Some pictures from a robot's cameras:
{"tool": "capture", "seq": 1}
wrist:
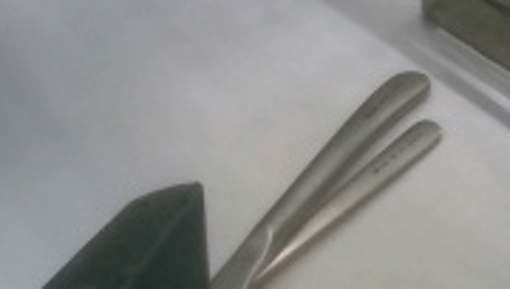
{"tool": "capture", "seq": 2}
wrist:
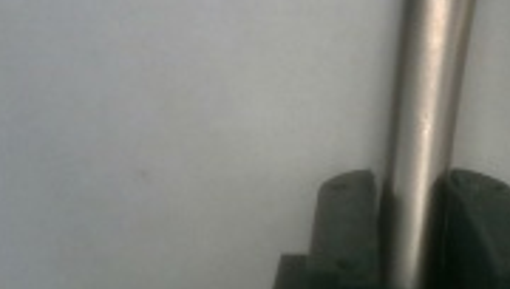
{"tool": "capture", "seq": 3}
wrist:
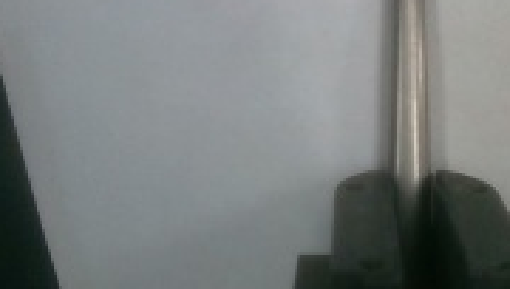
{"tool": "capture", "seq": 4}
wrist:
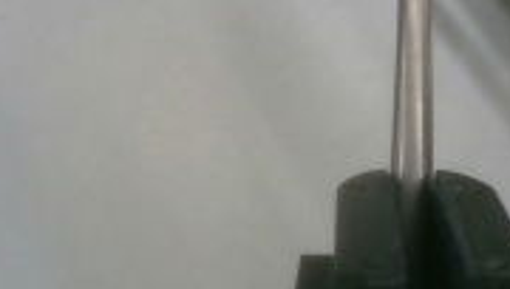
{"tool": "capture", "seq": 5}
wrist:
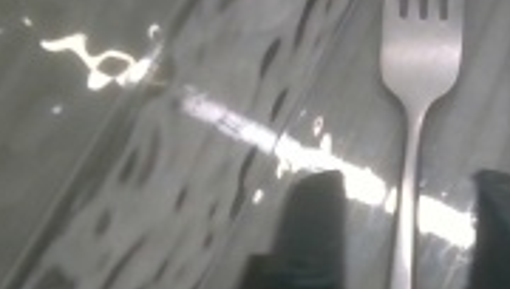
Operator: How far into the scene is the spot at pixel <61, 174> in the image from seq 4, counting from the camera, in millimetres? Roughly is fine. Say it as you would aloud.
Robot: two hundred twenty millimetres
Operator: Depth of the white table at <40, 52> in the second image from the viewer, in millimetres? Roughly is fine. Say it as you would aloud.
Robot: one hundred twenty-seven millimetres
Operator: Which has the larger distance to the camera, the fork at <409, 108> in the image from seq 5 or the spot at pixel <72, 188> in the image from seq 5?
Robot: the fork at <409, 108> in the image from seq 5
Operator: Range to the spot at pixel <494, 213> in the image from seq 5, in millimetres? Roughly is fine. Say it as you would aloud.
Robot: eighty-seven millimetres
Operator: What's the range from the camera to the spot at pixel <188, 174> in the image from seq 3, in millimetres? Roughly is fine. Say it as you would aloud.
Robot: one hundred fourteen millimetres
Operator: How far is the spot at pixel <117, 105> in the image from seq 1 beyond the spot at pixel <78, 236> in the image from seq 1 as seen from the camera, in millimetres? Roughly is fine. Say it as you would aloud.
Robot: forty-five millimetres
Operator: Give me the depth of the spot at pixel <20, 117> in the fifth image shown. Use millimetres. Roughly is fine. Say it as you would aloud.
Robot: one hundred forty-seven millimetres
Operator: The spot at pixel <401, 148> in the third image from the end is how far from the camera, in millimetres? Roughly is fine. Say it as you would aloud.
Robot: ninety-seven millimetres
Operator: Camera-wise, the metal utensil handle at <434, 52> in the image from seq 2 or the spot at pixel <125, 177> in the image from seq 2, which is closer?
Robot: the metal utensil handle at <434, 52> in the image from seq 2
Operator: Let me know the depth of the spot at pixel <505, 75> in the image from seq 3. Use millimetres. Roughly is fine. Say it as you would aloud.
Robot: one hundred three millimetres
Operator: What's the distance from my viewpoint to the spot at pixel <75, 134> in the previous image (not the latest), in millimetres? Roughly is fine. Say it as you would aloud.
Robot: two hundred twenty-four millimetres
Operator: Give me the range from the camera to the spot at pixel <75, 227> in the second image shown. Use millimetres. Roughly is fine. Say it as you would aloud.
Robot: one hundred nineteen millimetres
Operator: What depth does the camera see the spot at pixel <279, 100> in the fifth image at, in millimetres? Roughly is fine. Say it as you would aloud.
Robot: one hundred sixty-two millimetres
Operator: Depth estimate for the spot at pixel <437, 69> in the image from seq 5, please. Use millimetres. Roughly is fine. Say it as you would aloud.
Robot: one hundred seventy-four millimetres
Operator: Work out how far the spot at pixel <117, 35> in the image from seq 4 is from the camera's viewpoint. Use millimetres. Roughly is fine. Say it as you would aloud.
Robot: two hundred thirty-four millimetres
